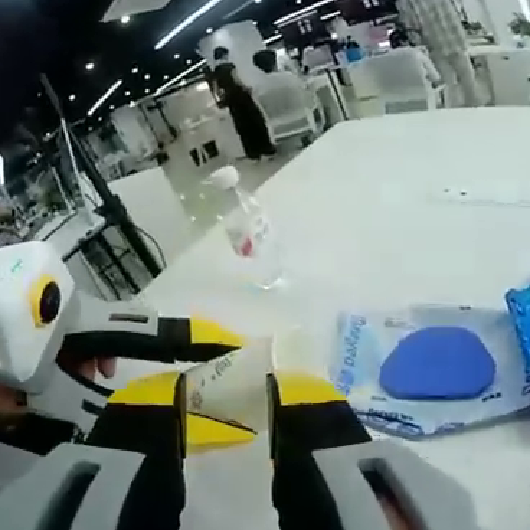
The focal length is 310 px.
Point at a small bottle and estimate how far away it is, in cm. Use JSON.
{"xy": [245, 222], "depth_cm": 37.2}
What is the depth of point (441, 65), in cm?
159.4
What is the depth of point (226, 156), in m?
4.877
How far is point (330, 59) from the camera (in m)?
2.767
